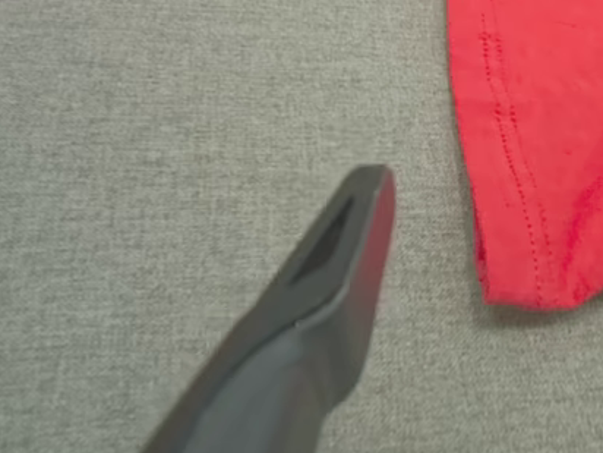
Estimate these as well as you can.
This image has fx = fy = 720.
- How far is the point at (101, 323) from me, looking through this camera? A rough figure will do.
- Its depth is about 0.17 m.
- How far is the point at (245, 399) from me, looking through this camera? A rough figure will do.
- Its depth is about 0.08 m.
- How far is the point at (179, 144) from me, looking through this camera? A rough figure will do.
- Its depth is about 0.19 m.
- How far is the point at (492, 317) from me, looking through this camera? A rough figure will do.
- Its depth is about 0.16 m.
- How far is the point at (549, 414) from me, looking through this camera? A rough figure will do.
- Its depth is about 0.15 m.
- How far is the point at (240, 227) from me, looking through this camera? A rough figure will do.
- Its depth is about 0.18 m.
